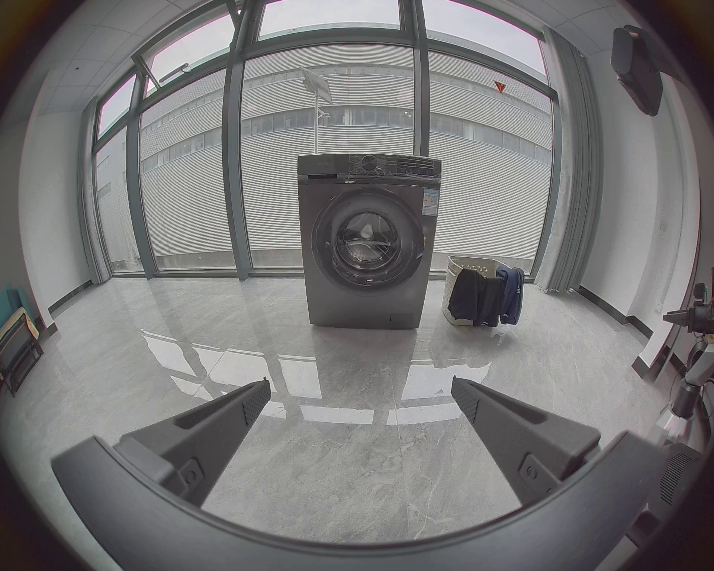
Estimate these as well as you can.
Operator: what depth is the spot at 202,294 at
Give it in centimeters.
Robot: 133.3
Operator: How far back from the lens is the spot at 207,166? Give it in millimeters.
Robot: 1269
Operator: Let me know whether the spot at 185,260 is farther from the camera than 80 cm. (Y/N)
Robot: Y
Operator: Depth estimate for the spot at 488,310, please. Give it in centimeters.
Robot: 91.2
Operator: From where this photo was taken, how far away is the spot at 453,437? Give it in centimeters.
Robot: 48.9
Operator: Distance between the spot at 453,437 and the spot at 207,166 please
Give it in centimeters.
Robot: 237.1
